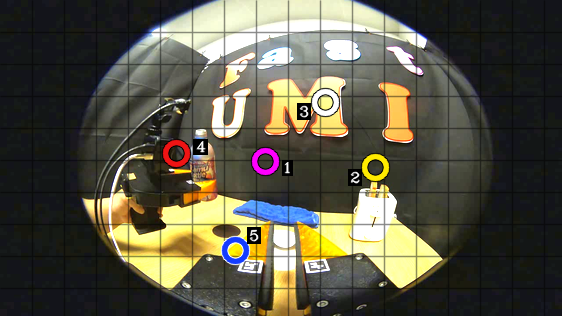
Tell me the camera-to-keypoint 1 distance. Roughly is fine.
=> 25 inches
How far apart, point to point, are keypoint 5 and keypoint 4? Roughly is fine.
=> 44 inches
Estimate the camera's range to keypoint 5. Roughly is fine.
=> 3 inches
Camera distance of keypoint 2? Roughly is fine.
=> 18 inches
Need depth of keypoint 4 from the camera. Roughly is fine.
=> 34 inches
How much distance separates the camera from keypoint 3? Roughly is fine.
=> 20 inches
